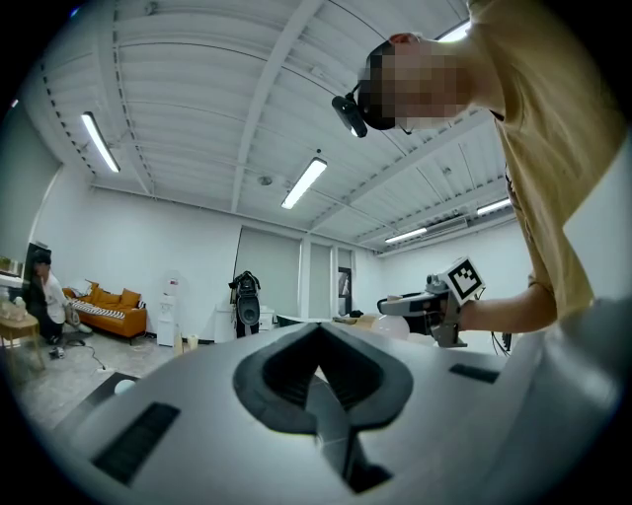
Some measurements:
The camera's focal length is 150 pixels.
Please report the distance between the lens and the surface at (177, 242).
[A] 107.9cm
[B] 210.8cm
B
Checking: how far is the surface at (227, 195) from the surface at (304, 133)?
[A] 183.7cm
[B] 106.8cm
A
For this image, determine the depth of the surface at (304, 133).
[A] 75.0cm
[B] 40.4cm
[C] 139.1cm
C
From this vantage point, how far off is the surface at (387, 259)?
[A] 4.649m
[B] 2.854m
A
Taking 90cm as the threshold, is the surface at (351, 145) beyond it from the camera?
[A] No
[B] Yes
B
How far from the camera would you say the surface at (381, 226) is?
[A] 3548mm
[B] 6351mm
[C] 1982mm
A
